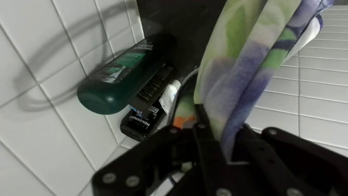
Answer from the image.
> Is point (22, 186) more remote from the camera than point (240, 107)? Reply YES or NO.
YES.
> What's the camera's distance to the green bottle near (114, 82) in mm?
293
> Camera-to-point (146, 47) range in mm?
384
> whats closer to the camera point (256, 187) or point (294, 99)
point (256, 187)
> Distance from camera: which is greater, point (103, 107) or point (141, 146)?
point (103, 107)
